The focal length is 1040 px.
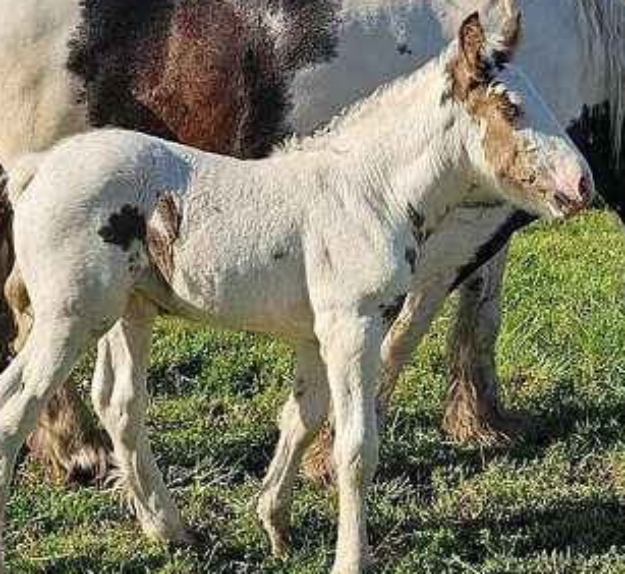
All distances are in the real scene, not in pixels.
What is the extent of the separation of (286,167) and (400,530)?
165cm

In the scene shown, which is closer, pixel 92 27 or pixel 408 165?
pixel 408 165

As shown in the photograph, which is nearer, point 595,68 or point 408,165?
point 408,165

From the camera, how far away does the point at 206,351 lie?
673 centimetres

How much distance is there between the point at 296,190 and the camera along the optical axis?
380 cm

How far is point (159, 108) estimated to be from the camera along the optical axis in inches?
186

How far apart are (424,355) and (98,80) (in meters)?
3.02

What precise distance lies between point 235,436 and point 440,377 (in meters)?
1.50

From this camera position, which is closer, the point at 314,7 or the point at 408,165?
the point at 408,165

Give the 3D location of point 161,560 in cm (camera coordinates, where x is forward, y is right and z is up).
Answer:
(416, -59, -106)

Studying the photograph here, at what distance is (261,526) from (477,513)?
0.95 metres

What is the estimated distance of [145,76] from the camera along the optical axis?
4.70m

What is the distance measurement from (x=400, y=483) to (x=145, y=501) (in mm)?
1263

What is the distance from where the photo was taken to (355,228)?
12.3 feet

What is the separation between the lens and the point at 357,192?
12.5ft

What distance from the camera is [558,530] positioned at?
14.5 feet

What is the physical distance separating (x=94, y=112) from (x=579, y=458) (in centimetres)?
289

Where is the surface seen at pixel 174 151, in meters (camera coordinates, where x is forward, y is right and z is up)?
(3.86, -0.52, 0.51)

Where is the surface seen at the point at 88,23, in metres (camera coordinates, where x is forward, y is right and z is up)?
(4.68, -1.02, 1.20)

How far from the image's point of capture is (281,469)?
166 inches

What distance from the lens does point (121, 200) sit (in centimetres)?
370
